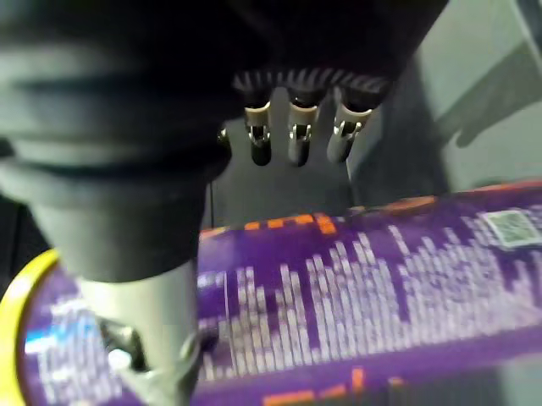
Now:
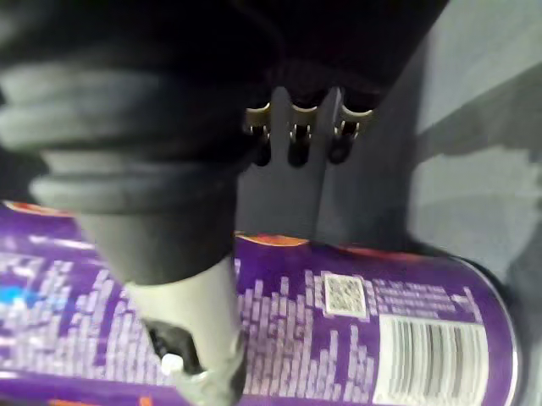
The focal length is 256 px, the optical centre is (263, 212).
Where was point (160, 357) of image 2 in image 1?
on the gripper
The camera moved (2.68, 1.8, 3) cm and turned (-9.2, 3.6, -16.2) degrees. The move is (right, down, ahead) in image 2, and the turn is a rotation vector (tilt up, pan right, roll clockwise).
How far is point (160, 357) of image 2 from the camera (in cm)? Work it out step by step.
In image 1: it moves with the camera, so can't triangulate
Estimated depth ≈ 6.5 cm
